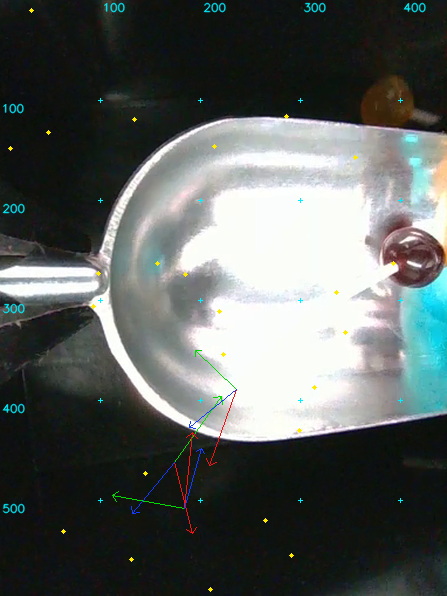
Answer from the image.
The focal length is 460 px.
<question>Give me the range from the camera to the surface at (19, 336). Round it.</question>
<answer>Somewhere near 0.06 m.</answer>
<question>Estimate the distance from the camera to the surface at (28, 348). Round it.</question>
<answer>Close to 0.07 m.</answer>
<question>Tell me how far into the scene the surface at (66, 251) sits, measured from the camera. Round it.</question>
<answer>Somewhere near 0.08 m.</answer>
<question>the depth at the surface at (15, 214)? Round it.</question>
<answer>I'd say 0.06 m.</answer>
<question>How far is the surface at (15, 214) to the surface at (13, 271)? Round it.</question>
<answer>0.01 m or so.</answer>
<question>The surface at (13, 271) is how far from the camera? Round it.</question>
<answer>0.07 m.</answer>
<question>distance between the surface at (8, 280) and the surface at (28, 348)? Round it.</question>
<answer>Around 0.01 m, point to point.</answer>
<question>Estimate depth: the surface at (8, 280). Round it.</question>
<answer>It's about 0.07 m away.</answer>
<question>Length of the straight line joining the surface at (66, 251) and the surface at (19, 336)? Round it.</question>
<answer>Just about 0.02 m.</answer>
